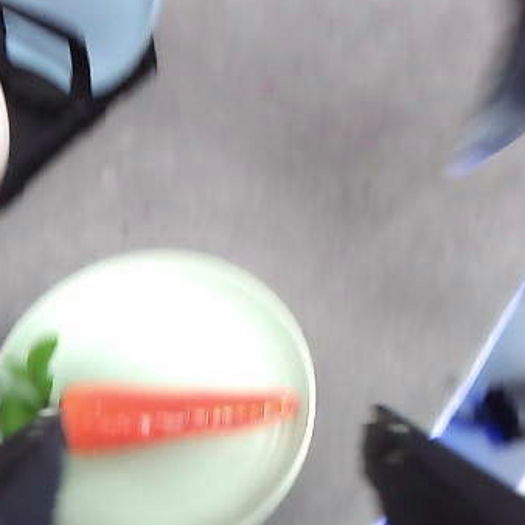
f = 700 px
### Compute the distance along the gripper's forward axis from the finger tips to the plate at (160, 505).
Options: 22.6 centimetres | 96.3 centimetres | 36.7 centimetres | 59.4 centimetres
22.6 centimetres

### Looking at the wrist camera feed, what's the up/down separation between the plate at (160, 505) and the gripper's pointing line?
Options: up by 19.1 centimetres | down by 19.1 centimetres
down by 19.1 centimetres

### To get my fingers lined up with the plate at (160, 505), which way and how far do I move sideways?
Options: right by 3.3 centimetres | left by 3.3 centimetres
left by 3.3 centimetres

